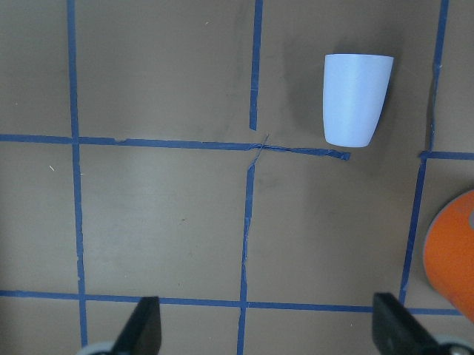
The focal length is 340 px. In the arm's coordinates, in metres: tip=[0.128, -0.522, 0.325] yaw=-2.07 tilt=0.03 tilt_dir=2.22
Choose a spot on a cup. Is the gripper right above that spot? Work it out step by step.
Cup: at (356, 78)
Spot straight below the gripper: (251, 189)
Gap right in the image ≈ 0.119 m
Gap up in the image ≈ 0.138 m
Image right, in the arm's axes = (cos(yaw), sin(yaw)) = (cos(-2.07), sin(-2.07)) = (-0.479, -0.878)
Image up, in the arm's axes = (-sin(yaw), cos(yaw)) = (0.878, -0.479)
Move = gap right × image right + gap up × image up = 0.119 × (-0.479, -0.878) + 0.138 × (0.878, -0.479) = (0.064, -0.171) m
Target = tip + move = (0.128, -0.522) + (0.064, -0.171) = (0.192, -0.693) m
Distance to move = √(0.064² + (-0.171)²) = 0.183 m
Lined up (within 0.02 m)? 0.183 ≥ 0.02, so no
